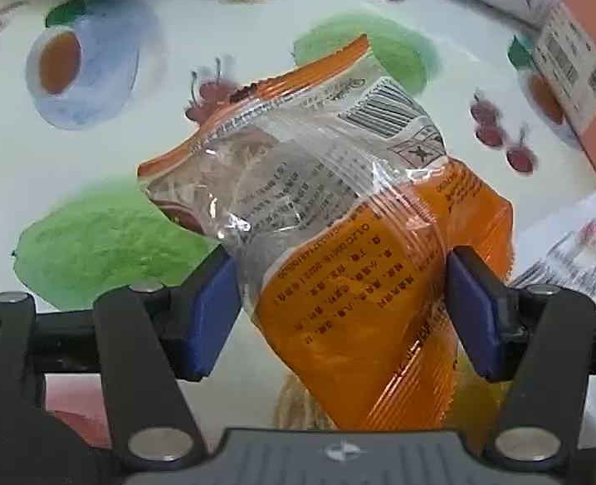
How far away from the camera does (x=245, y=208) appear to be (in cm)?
14.4

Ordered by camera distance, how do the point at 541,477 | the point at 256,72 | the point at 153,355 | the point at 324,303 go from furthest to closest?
the point at 256,72
the point at 324,303
the point at 153,355
the point at 541,477

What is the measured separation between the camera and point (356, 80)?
163mm

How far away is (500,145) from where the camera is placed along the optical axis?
38.3 centimetres

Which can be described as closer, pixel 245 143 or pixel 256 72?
pixel 245 143

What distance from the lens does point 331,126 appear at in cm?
15.0

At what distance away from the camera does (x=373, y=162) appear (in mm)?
144

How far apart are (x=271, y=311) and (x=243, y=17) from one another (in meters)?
0.304

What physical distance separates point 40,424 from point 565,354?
0.070m

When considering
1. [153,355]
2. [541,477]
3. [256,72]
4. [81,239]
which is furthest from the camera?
[256,72]

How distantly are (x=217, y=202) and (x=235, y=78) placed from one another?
240 millimetres

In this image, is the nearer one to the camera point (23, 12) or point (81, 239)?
point (81, 239)

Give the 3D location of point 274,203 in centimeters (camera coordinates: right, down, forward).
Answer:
(-0.5, -0.9, 14.2)

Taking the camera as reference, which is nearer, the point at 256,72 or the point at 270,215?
the point at 270,215

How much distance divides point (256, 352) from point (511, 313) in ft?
0.567

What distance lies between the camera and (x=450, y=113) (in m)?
0.391

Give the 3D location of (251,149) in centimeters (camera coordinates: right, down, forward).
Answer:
(-1.1, -2.2, 14.7)

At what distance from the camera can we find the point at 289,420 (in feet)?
0.811

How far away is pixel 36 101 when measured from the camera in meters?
0.319

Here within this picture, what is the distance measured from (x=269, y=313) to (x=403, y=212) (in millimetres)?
38

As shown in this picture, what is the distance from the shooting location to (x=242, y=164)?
0.479ft

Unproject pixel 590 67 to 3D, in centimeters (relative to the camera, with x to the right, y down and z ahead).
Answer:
(20.2, -11.5, 38.2)

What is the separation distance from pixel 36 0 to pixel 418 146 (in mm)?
319
